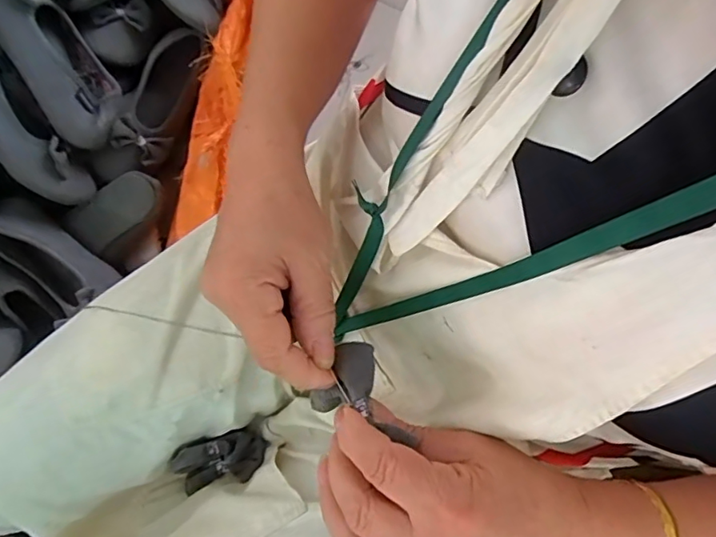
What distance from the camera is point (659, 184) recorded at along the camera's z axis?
0.18 meters

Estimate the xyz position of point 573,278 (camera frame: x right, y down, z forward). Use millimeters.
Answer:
(82, 4, 204)

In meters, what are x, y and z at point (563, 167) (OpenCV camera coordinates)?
(0.078, -0.038, 0.202)

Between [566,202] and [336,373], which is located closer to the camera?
[566,202]

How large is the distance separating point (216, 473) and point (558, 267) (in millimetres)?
373

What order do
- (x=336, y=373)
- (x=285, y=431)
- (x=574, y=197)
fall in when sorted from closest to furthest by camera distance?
1. (x=574, y=197)
2. (x=336, y=373)
3. (x=285, y=431)

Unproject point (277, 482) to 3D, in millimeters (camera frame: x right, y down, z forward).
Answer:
(-63, 166, 405)

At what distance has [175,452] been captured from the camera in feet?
1.45

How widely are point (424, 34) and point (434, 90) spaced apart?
2.5 cm

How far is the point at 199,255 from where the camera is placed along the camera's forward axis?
1.374 ft

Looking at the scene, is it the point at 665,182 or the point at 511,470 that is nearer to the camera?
the point at 665,182

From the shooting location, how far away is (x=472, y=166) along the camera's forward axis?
216mm

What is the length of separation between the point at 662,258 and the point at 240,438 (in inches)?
15.24

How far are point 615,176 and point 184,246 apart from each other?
341mm

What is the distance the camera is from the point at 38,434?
1.225 feet

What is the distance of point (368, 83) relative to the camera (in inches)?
17.68

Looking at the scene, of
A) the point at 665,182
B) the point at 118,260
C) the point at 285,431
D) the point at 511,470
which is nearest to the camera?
the point at 665,182

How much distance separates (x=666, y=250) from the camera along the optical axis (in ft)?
0.57

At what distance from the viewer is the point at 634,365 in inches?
7.61

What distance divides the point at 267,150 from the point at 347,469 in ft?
0.57

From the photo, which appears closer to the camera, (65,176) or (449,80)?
(449,80)

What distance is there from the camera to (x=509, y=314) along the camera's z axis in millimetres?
239

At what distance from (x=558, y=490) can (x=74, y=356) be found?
13.16 inches
